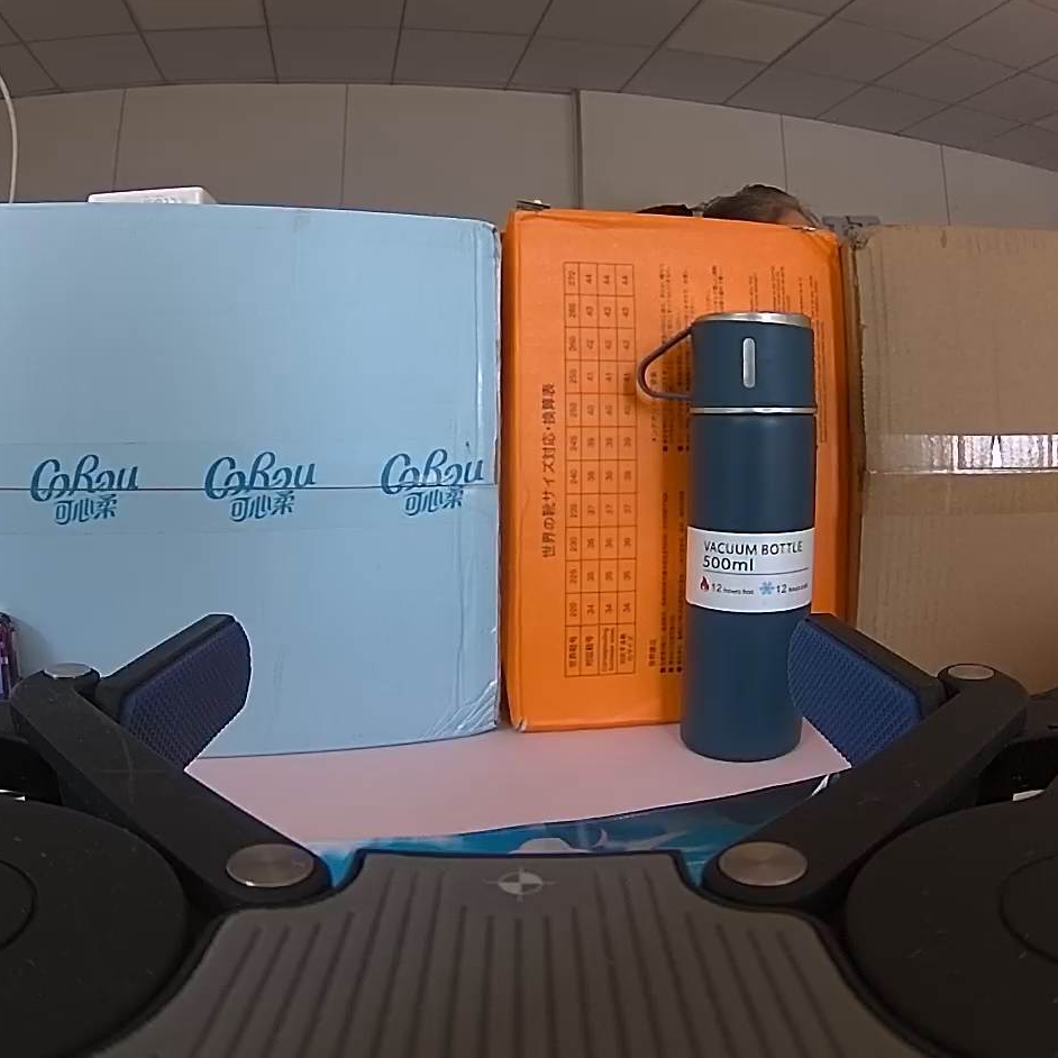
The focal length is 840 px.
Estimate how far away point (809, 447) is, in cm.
40.5
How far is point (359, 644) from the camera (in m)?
0.419
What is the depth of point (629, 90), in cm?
427.6
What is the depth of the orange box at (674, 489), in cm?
48.6
